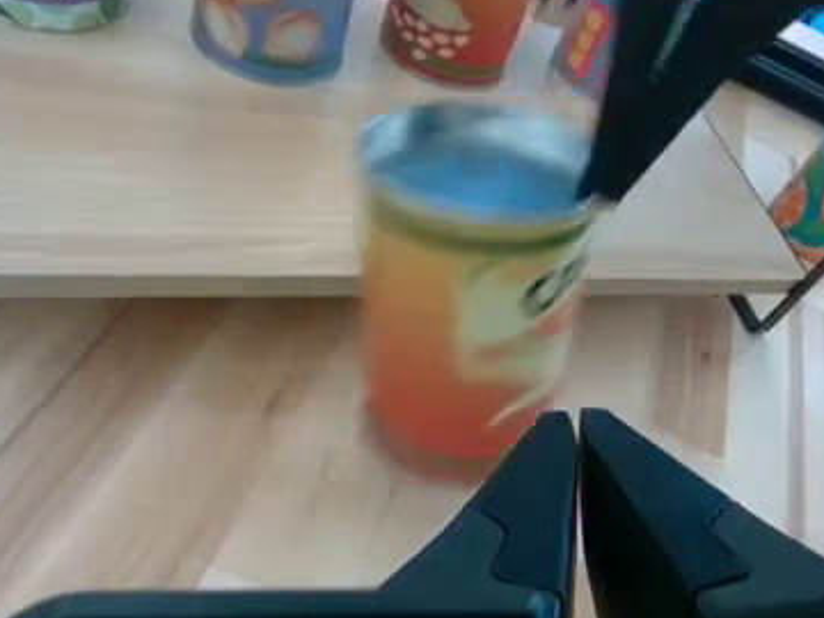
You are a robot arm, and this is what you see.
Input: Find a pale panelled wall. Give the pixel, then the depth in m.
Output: I can't find the pale panelled wall in this picture.
Input: distance from camera to the shelf @ (111, 168)? Tell me briefly.
Output: Close to 0.266 metres.
Input: Where in the image do you see an orange-labelled can, and how far from the camera (in m)?
Output: (470, 287), 0.192 metres
